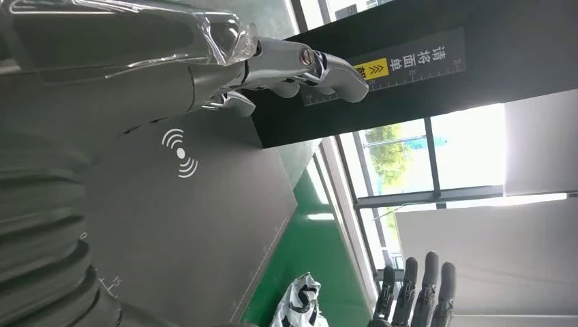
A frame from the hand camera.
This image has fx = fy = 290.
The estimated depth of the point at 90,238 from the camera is 8 inches.
